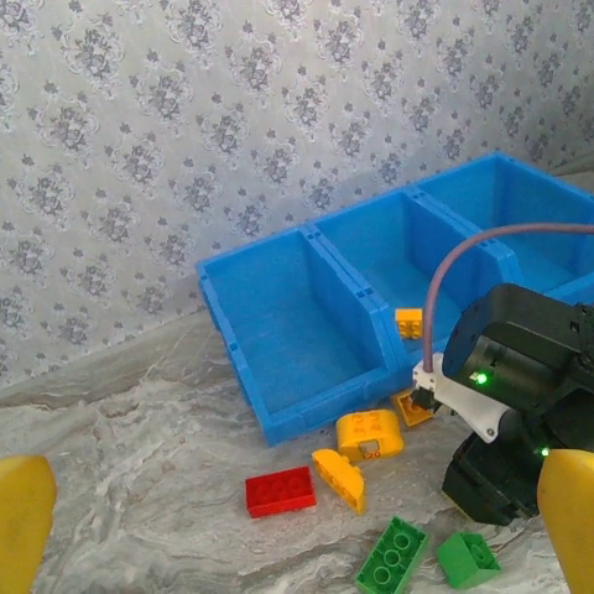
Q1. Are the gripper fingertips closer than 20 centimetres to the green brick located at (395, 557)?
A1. No.

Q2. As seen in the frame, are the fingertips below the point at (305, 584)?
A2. No.

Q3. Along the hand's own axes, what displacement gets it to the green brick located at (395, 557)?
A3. Right by 8.6 centimetres, down by 29.3 centimetres, forward by 19.9 centimetres.

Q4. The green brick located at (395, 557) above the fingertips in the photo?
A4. No.

